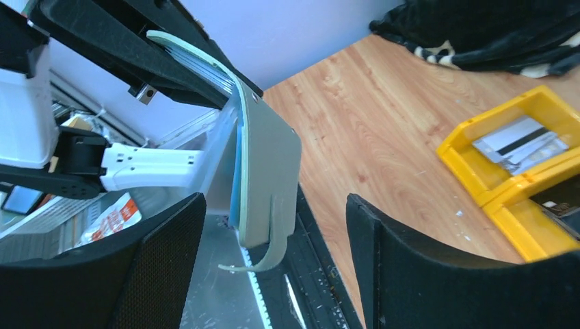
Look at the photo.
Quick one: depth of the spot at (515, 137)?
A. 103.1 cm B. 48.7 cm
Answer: B
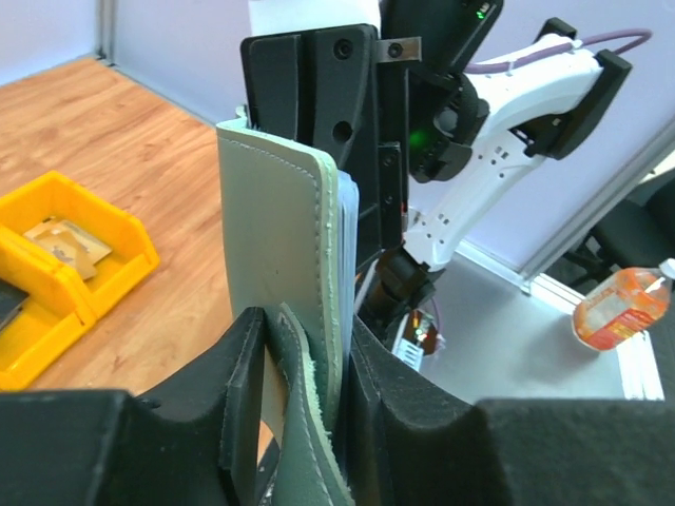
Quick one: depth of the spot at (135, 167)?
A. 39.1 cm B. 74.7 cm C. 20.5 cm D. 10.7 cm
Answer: B
